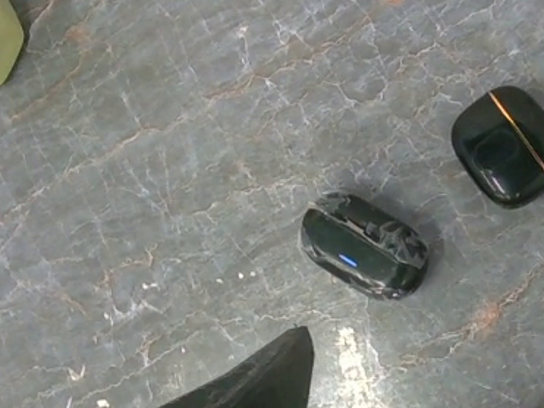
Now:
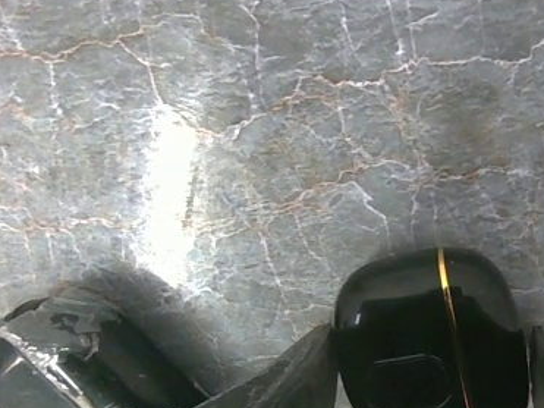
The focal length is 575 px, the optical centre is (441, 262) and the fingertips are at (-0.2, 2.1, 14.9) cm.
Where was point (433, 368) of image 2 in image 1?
[504, 135]
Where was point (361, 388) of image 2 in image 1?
[473, 169]
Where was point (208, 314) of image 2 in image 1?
[395, 188]
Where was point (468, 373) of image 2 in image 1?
[520, 137]
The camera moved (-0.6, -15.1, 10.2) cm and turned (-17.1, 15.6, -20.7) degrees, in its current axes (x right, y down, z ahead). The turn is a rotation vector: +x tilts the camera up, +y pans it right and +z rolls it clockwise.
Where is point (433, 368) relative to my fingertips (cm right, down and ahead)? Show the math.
In image 1: (504, 135)
Lens distortion: small
Corrected for the turn = (504, 135) rotated by (17.1, -15.6, 20.7) degrees = (426, -54)
Shift in y = -54 − 368 = -422 px
Pixels from centre = -54 − 262 = -316 px
Depth = (focal length × move down − pixels from centre × move ahead) ÷ shift = (575 × (-15.1) − (-316) × 10.2) ÷ (-422) = (-8682.5 − (-3223.2)) ÷ (-422) = -5459.3 ÷ (-422) = 12.9 cm
Right of the camera = (x − centre x) × depth ÷ focal length = (433 − 441) × 12.9 ÷ 575 = -0.2 cm
Down from the camera = (y − centre y) × depth ÷ focal length = (368 − 262) × 12.9 ÷ 575 = 2.4 cm
Offset = (right, down, depth) − fingertips = (-0.2, 2.4, 12.9) − (-0.2, 2.1, 14.9) = (0.0, 0.3, -2.0) cm
Between the fingers? maybe
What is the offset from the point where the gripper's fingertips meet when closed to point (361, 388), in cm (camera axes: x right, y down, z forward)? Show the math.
In image 1: (473, 169)
Lens distortion: small
Corrected for the turn = (473, 169) rotated by (17.1, -15.6, 20.7) degrees = (381, -32)
Shift in y = -32 − 388 = -420 px
Pixels from centre = -32 − 262 = -294 px
Depth = (focal length × move down − pixels from centre × move ahead) ÷ shift = (575 × (-15.1) − (-294) × 10.2) ÷ (-420) = (-8682.5 − (-2998.8)) ÷ (-420) = -5683.7 ÷ (-420) = 13.5 cm
Right of the camera = (x − centre x) × depth ÷ focal length = (361 − 441) × 13.5 ÷ 575 = -1.9 cm
Down from the camera = (y − centre y) × depth ÷ focal length = (388 − 262) × 13.5 ÷ 575 = 3.0 cm
Offset = (right, down, depth) − fingertips = (-1.9, 3.0, 13.5) − (-0.2, 2.1, 14.9) = (-1.7, 0.9, -1.4) cm
Between the fingers? yes
